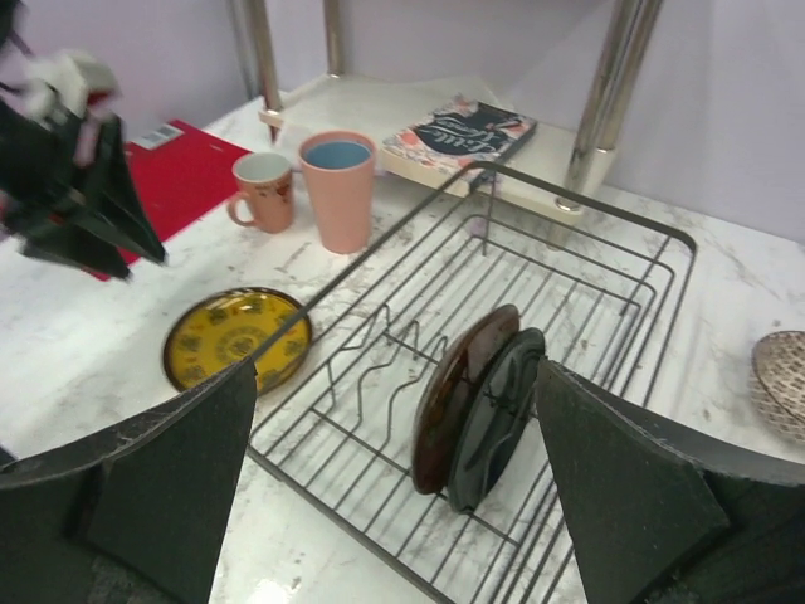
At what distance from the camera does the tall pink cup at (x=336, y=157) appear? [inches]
The tall pink cup at (x=336, y=157) is at a depth of 23.0 in.
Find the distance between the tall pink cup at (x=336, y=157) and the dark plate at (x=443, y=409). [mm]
The segment joining the tall pink cup at (x=336, y=157) and the dark plate at (x=443, y=409) has a length of 374 mm.
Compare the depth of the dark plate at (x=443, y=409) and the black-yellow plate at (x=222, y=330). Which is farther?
Of the dark plate at (x=443, y=409) and the black-yellow plate at (x=222, y=330), the more remote from the camera is the black-yellow plate.
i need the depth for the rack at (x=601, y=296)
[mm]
In this image, the depth of the rack at (x=601, y=296) is roughly 571 mm.
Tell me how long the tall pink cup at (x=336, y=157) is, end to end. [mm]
The true length of the tall pink cup at (x=336, y=157), not its pixel size, is 142 mm.
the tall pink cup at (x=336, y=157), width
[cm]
The width across the tall pink cup at (x=336, y=157) works out to 7.1 cm.
